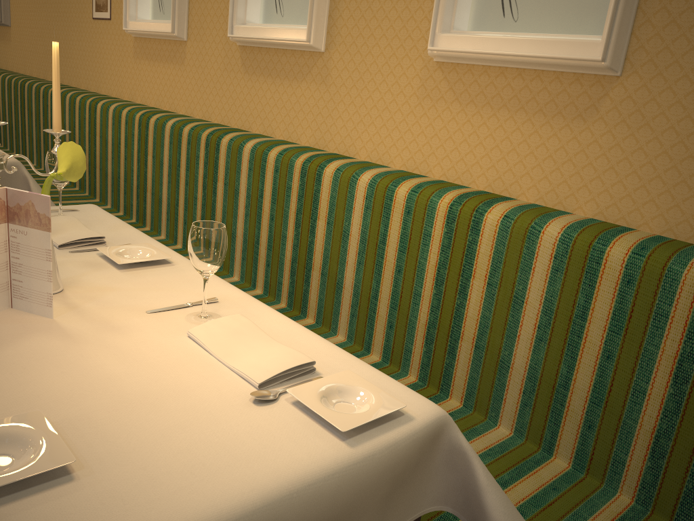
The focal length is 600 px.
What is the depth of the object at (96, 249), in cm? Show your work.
Edge pixels: (70, 252), (129, 243)
True size ≈ 18.2 cm
Apparent size = √((129 - 70)² + (252 - 243)²) = 60 px
Depth = focal length · true size / apparent size = 600 · 18.2 / 60 = 182.0 cm
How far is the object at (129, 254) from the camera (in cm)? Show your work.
Edge pixels: (98, 249), (169, 257)
True size ≈ 20.9 cm
Apparent size = √((169 - 98)² + (257 - 249)²) = 71 px
Depth = focal length · true size / apparent size = 600 · 20.9 / 71 = 176.6 cm
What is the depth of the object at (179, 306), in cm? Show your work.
Edge pixels: (146, 312), (218, 299)
True size ≈ 17.9 cm
Apparent size = √((218 - 146)² + (312 - 299)²) = 73 px
Depth = focal length · true size / apparent size = 600 · 17.9 / 73 = 147.1 cm
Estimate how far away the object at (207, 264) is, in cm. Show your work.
Edge pixels: (207, 220), (207, 318)
True size ≈ 22.5 cm
Apparent size = 318 - 220 = 98 px
Depth = focal length · true size / apparent size = 600 · 22.5 / 98 = 137.8 cm
